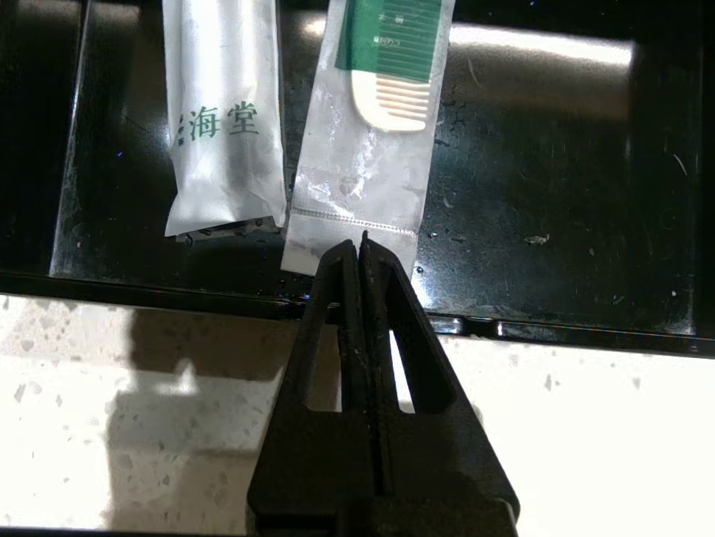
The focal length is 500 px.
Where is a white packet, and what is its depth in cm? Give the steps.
Location: (225, 122)
Opposite edges: (168, 118), (280, 117)
Span in the image = √((280 − 168)² + (118 − 117)²) = 112 px
True span ≈ 3.3 cm
Depth = focal length × true span ÷ span in the image = 500 × 3.3 ÷ 112 = 14.7 cm
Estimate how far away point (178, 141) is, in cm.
14.2
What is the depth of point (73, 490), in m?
0.150
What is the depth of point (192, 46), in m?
0.141
